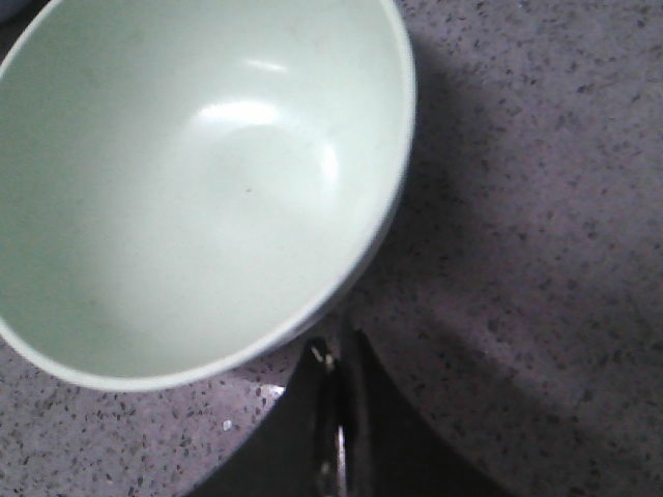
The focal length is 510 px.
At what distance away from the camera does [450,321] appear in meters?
0.16

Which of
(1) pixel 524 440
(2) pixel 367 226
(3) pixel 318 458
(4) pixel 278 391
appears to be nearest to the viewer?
(3) pixel 318 458

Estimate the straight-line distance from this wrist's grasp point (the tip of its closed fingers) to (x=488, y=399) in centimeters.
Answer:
5.4

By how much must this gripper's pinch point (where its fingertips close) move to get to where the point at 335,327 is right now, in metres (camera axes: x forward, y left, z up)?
(0.048, 0.001, 0.002)

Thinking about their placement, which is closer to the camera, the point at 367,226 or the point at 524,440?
the point at 367,226

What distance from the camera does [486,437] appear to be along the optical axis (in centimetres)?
14.4

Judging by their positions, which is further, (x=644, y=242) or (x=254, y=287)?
(x=254, y=287)

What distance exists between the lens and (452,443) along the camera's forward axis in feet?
0.48

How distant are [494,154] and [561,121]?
23 mm

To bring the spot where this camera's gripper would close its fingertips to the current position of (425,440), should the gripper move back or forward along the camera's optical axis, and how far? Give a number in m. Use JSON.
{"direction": "back", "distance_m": 0.044}

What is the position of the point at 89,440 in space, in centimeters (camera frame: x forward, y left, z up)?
(17.8, 8.2, -7.0)

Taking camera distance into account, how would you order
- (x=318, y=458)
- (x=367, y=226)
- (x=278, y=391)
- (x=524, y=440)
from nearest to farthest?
(x=318, y=458) < (x=367, y=226) < (x=524, y=440) < (x=278, y=391)

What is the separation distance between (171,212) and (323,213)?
0.191ft

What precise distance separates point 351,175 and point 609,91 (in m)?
0.09

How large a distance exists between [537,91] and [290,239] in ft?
0.31

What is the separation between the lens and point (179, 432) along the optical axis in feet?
0.56

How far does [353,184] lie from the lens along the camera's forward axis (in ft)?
0.55

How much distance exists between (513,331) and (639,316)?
0.110 ft

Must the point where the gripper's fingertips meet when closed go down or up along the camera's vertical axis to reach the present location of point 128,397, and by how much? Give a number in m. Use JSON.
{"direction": "down", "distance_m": 0.024}

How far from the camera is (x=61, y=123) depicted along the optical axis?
0.556 feet

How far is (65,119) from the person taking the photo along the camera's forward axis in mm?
170

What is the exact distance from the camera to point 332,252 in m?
0.17

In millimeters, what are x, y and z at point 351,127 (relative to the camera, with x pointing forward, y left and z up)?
(169, -8, 36)

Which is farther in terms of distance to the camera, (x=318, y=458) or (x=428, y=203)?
(x=428, y=203)

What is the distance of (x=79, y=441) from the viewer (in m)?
0.18

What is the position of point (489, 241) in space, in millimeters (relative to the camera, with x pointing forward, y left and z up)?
(159, -50, -2)

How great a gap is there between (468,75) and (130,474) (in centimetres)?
17.7
